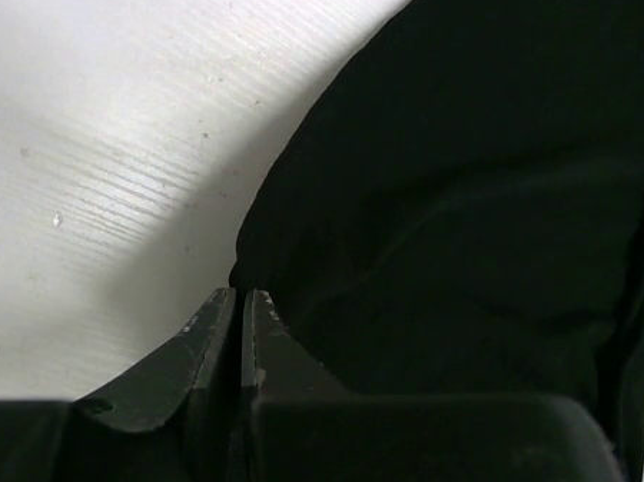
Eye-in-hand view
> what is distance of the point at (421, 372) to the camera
~10.6in
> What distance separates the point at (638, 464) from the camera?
~14.5in
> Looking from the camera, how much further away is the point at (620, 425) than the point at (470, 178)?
~2.0in
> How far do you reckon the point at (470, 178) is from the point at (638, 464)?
~8.7in
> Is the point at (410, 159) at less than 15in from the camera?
yep
